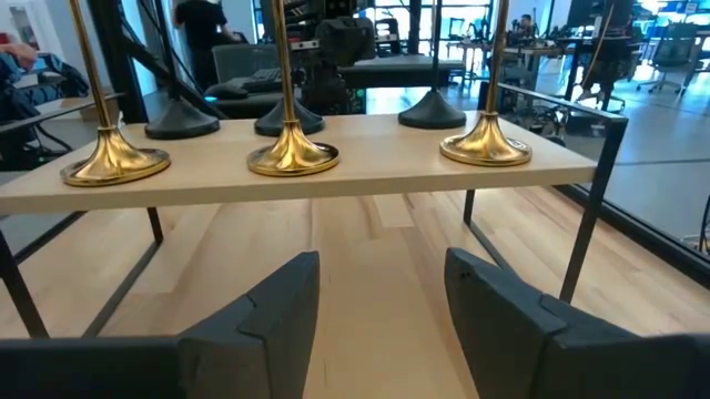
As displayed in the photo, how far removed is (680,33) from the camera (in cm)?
446.5

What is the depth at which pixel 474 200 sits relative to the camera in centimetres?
53.4

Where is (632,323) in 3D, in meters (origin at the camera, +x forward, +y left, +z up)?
(0.306, -0.243, -0.104)

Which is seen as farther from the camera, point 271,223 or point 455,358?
point 271,223

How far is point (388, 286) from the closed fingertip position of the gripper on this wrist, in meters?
0.263

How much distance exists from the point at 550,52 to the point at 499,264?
515.7cm

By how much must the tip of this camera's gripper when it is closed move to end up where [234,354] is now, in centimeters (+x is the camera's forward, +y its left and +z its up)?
(-6.4, 2.5, 0.0)

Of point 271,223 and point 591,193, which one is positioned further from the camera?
point 271,223

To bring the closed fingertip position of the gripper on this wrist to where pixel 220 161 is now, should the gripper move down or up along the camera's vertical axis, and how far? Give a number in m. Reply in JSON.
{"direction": "up", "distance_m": 0.049}

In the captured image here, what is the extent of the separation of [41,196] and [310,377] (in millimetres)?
215

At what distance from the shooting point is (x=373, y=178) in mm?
234

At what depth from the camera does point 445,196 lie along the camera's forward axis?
55.1 cm

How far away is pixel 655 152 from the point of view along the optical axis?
335.8 centimetres

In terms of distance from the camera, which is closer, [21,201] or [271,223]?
[21,201]

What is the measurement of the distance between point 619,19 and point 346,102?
497.5 centimetres

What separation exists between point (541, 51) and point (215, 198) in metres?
5.344

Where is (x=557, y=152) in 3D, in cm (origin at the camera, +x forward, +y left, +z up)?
(27.3, -15.8, 3.8)

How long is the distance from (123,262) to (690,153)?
14.717ft

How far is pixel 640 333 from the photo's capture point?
0.970 feet

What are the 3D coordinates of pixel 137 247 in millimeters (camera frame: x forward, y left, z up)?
(441, 265, -56)

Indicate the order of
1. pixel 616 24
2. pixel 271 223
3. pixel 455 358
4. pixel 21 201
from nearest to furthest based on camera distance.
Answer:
pixel 21 201 → pixel 455 358 → pixel 271 223 → pixel 616 24

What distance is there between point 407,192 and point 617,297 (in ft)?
0.834

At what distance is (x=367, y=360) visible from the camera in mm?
280

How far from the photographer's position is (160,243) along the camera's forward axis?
1.474 ft

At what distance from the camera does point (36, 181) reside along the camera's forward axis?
235 mm

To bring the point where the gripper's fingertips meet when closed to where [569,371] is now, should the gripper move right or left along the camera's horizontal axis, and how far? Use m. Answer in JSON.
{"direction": "right", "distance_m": 0.023}

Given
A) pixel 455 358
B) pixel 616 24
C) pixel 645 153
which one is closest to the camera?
pixel 455 358
